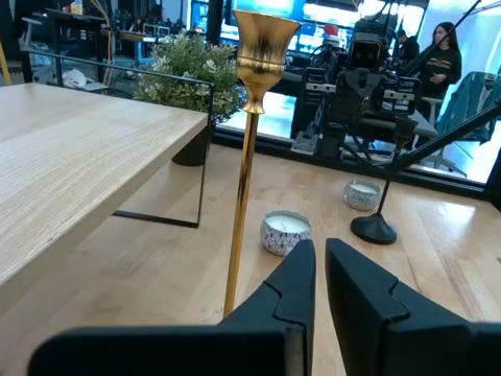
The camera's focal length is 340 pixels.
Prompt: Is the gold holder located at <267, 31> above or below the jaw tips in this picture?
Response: above

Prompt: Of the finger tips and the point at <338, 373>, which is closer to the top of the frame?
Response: the finger tips

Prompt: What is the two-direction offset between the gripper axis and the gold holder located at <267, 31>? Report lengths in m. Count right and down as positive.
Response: -0.018, -0.071

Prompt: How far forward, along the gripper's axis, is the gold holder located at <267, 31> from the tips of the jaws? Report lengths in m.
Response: 0.063

